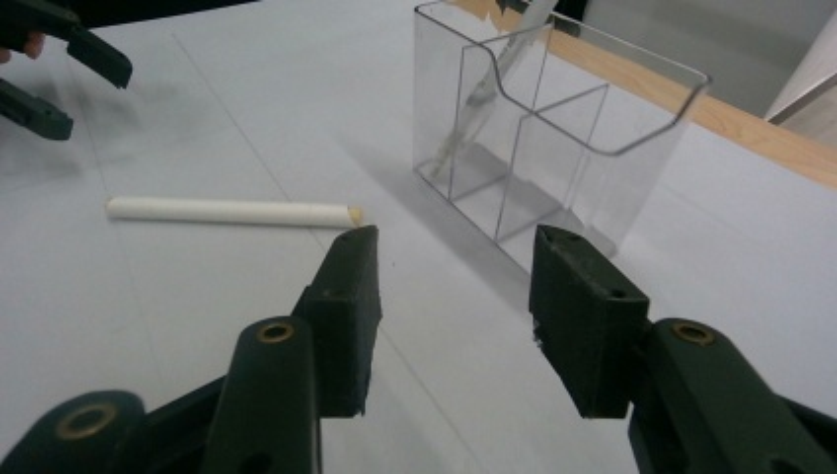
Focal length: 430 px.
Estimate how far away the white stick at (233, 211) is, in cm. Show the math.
Real size ≈ 14.7 cm
Edge pixels: (105, 207), (363, 217)
Size in pixels = sqrt((363 - 105)^2 + (217 - 207)^2) = 258 px
Depth = focal length * real size / size in pixels = 430 * 14.7 / 258 = 24.5 cm
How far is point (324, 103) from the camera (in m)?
0.345
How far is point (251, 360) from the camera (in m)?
0.062
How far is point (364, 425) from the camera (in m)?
0.171
